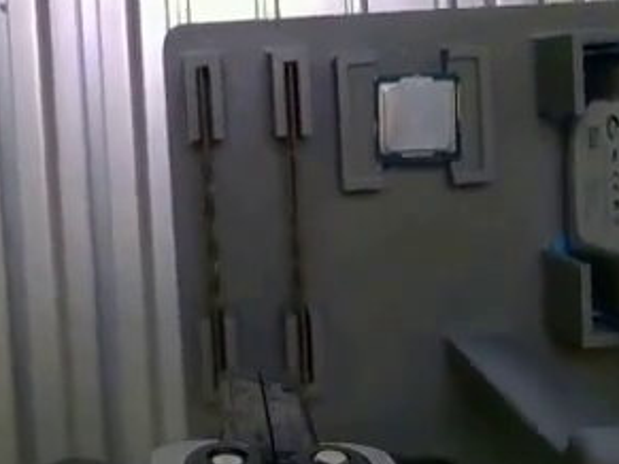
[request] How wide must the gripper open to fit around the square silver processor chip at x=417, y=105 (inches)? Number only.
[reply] 1.3
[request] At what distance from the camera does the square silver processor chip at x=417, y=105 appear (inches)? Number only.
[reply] 13.9
